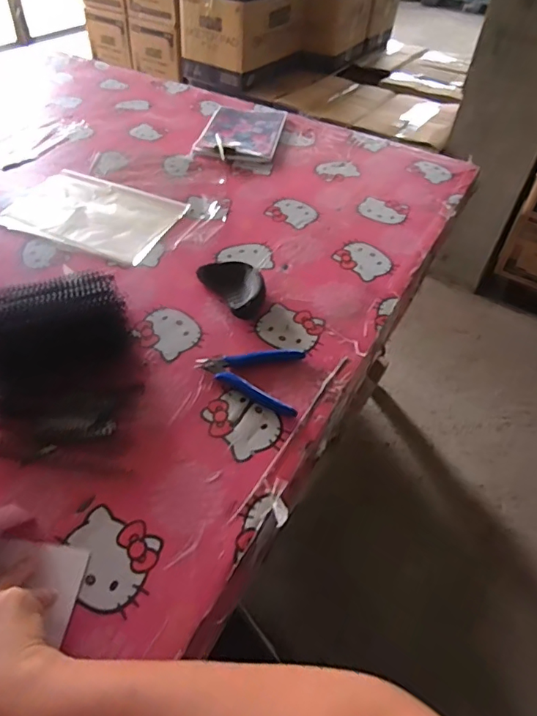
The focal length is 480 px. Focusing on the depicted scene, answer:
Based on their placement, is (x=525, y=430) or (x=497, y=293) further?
(x=497, y=293)

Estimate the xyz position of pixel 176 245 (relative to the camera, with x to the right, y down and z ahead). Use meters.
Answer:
(-0.139, -0.170, 0.696)

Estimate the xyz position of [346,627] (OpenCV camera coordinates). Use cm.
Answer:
(18.3, 64.7, 131.6)

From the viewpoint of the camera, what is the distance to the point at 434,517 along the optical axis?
1396 mm

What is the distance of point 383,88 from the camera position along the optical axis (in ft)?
6.573

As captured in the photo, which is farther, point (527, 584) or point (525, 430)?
point (525, 430)

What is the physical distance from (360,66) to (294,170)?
171.5cm

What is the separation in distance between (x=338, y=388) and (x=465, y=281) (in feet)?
4.919

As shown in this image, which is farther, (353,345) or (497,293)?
(497,293)

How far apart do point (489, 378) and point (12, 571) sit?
62.07 inches

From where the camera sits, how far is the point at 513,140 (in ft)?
4.829

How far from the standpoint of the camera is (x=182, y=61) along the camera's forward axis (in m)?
1.917

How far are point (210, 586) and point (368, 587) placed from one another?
3.403 ft

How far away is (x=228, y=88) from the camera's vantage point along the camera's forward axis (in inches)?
72.06

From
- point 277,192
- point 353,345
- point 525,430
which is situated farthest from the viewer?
point 525,430

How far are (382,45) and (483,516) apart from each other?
7.141ft

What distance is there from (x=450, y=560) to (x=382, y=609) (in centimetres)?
20.9

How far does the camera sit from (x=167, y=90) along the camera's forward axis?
1.073 meters

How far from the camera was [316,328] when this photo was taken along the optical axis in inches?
24.14

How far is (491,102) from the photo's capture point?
1.428 m

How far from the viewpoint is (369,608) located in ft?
4.354

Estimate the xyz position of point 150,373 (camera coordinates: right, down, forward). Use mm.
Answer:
(-137, 14, 555)

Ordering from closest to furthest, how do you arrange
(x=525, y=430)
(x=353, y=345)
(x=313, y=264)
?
(x=353, y=345) → (x=313, y=264) → (x=525, y=430)
